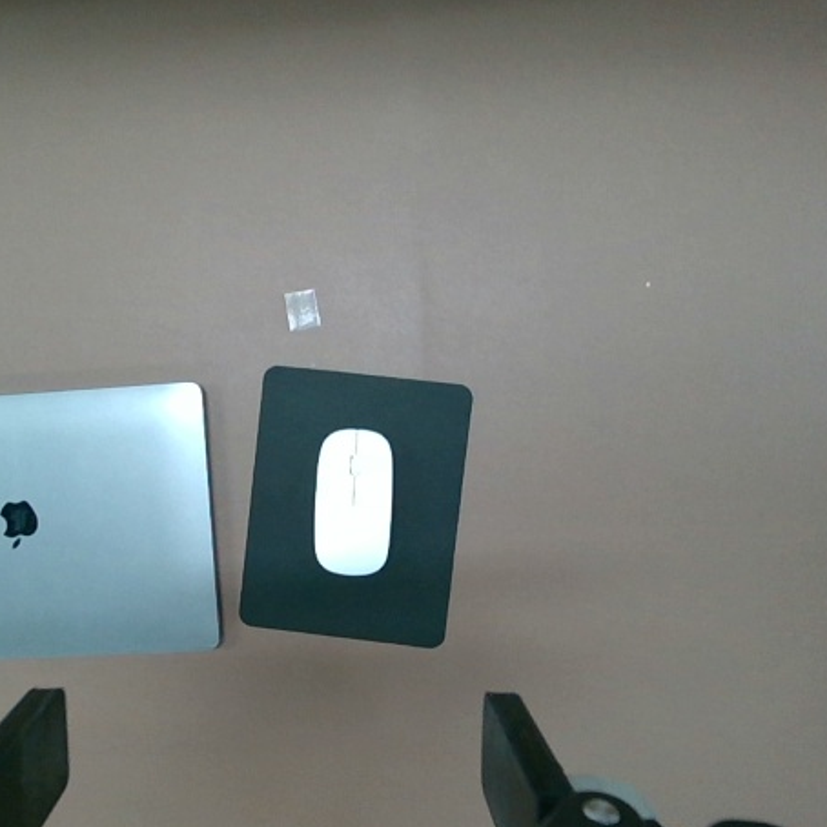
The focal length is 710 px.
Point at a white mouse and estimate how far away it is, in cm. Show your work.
Pixel: (354, 478)
Edges: (350, 575), (356, 431)
Apparent size = sqrt((356 - 350)**2 + (575 - 431)**2) = 144 px
Real size ~ 11.1 cm
Distance from the camera = focal length * real size / apparent size = 710 * 11.1 / 144 = 54.7 cm
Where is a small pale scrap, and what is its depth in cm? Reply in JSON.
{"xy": [301, 301], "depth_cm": 55.2}
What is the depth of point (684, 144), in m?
0.531
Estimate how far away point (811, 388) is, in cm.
53.2
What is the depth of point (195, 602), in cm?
55.7
